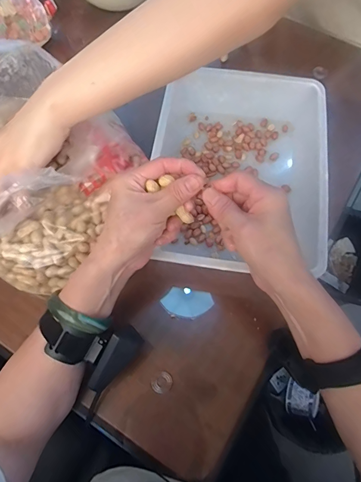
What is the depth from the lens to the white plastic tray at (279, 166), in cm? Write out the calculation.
Edges: (242, 70), (243, 273)
Actual size parallel to the image plane ≈ 26.9 cm
Size in the image = sqrt((243 - 242)^2 + (273 - 70)^2) = 203 px
Focal length ≈ 330 px
Depth = focal length * actual size / size in the image = 330 * 26.9 / 203 = 43.7 cm
